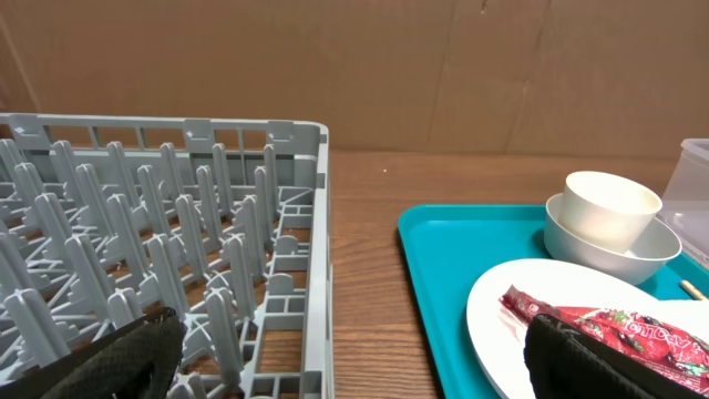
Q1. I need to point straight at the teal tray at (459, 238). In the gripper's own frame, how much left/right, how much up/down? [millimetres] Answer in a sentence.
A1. To line the gripper up with the teal tray at (459, 238) in its own frame, it should move 117 millimetres right and 145 millimetres down.

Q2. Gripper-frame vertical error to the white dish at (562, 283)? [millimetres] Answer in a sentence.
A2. In the tool frame, the vertical correction needed to align with the white dish at (562, 283) is 139 millimetres down.

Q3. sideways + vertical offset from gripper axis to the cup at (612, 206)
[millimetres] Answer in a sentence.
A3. In the gripper's frame, pointing the fingers straight at the cup at (612, 206) calls for a shift of 240 millimetres right and 79 millimetres down.

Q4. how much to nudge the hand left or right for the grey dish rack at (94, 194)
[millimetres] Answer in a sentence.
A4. The lateral offset of the grey dish rack at (94, 194) from the gripper fingertips is 242 millimetres left.

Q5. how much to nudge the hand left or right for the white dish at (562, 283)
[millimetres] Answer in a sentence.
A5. The lateral offset of the white dish at (562, 283) from the gripper fingertips is 190 millimetres right.

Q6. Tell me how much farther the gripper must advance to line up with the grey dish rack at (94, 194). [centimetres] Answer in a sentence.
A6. Looking down the gripper's axis, the fingertips are behind the grey dish rack at (94, 194) by 22.8 centimetres.

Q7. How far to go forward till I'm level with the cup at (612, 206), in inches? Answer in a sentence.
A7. In the gripper's forward direction, the gap from the tips to the cup at (612, 206) measures 8.9 inches.

